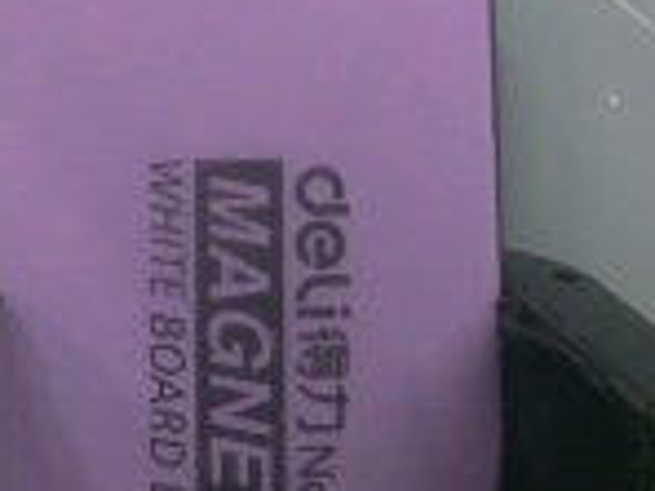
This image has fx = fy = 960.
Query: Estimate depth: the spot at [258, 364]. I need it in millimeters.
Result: 89 mm.
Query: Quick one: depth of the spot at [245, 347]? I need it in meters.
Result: 0.089 m.
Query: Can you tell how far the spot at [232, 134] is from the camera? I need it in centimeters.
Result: 9.0 cm.
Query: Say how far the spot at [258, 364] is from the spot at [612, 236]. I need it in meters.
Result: 0.056 m.
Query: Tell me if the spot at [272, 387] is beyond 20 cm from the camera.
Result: No.
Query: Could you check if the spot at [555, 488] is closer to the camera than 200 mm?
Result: Yes.
